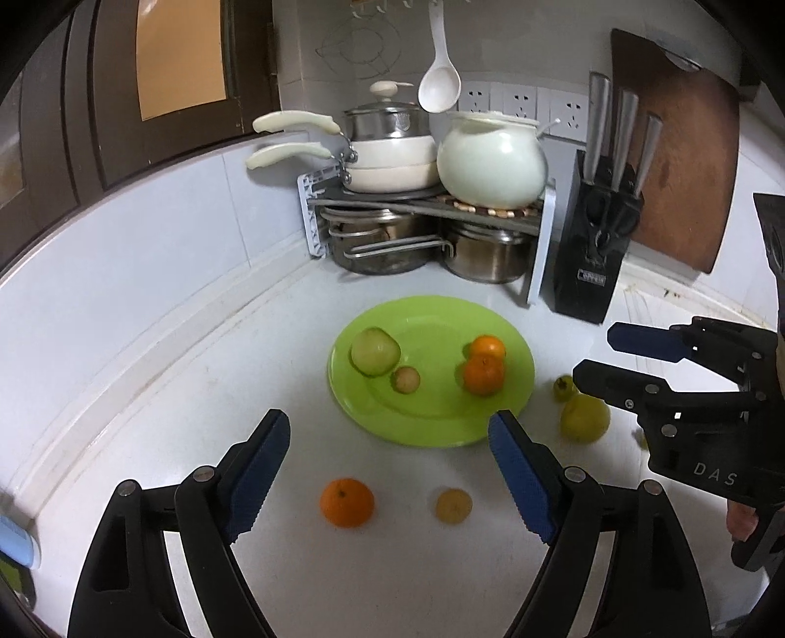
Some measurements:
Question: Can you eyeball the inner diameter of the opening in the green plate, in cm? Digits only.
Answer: 19.8

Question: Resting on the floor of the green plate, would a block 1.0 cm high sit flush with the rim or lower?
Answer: Yes

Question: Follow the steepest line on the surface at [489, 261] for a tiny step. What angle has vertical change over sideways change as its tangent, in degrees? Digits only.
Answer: 87

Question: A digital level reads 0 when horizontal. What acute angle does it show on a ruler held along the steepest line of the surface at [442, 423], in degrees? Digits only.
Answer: 22

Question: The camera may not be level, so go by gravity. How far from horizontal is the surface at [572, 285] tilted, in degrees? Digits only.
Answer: 81

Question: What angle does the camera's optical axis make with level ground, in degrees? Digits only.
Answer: 37

